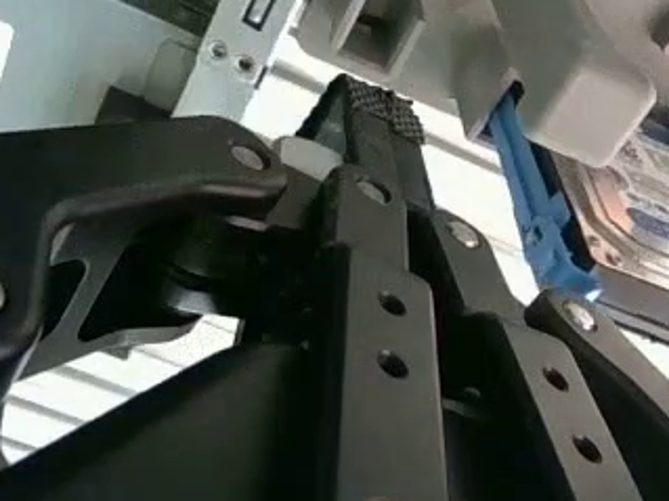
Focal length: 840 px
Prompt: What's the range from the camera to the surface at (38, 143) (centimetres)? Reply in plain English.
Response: Seen from the camera, the surface at (38, 143) lies at a depth of 9.3 centimetres.

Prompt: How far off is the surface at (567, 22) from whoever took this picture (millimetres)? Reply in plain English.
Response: The depth of the surface at (567, 22) is 248 millimetres.

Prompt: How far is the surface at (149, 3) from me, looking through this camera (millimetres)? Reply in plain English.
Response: The estimated depth of the surface at (149, 3) from the camera is 206 millimetres.

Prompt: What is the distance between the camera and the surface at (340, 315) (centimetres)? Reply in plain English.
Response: Measured from the camera, the surface at (340, 315) is 8.8 centimetres away.

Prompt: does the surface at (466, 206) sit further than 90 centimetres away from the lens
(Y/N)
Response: N.

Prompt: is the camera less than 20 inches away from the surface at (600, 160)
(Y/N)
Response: Y.

